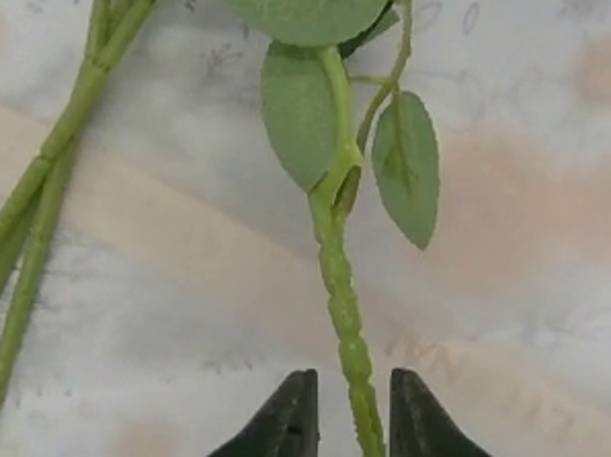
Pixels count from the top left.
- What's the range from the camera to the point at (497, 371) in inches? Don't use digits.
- nine inches
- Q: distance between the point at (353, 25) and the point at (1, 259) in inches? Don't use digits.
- five inches
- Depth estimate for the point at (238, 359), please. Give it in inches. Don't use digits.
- nine inches
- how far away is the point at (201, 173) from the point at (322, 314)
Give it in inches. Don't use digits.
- two inches
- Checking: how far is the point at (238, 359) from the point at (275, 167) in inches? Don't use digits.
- two inches
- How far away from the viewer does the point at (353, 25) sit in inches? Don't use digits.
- six inches
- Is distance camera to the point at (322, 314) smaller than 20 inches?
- yes
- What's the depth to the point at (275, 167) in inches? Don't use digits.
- nine inches
